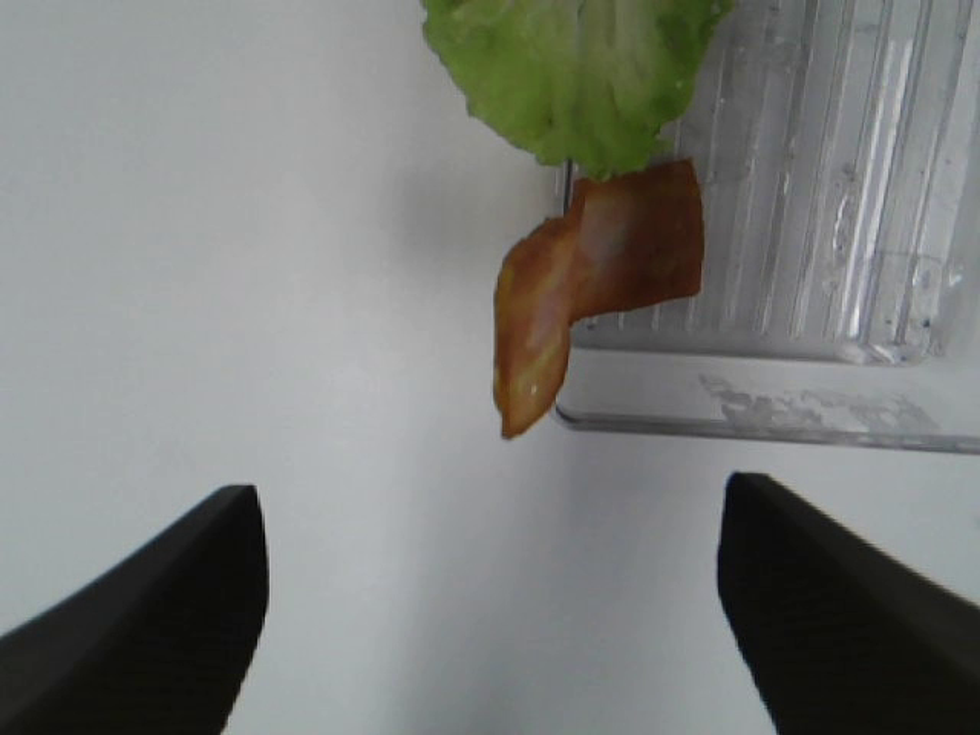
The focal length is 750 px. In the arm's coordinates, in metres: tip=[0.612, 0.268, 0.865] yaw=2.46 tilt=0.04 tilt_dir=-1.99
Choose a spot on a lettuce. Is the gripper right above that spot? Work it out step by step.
Lettuce: pixel (574, 69)
Spot straight below the gripper: (486, 417)
Offset right in the image: about 0.020 m
Offset up in the image: about 0.071 m
Image right, in the arm's axes = (cos(yaw), sin(yaw)) = (cos(2.46), sin(2.46)) = (-0.777, 0.630)
Image up, in the arm's axes = (-sin(yaw), cos(yaw)) = (-0.630, -0.777)
Move = offset right * image right + offset up * image up = 0.020 * (-0.777, 0.630) + 0.071 * (-0.630, -0.777) = (-0.060, -0.043) m
Goal = tip + move = (0.612, 0.268) + (-0.060, -0.043) = (0.552, 0.225) m
Length of the move = sqrt((-0.060)^2 + (-0.043)^2) = 0.074 m
Lined up (within 0.02 m)? 0.074 >= 0.02, so no
